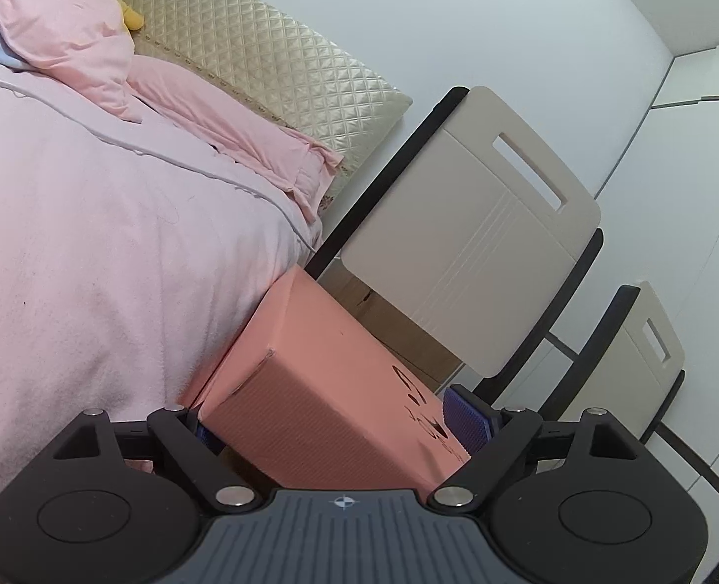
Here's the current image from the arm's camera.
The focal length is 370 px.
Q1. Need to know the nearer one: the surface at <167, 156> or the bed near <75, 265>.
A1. Looks like the bed near <75, 265>.

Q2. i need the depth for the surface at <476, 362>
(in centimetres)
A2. It's roughly 50.4 cm from the lens.

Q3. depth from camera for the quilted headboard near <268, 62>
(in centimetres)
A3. 101.7 cm.

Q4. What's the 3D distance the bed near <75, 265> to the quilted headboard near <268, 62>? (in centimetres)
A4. Roughly 118.6 cm.

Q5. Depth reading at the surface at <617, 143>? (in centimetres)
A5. That's 127.5 cm.

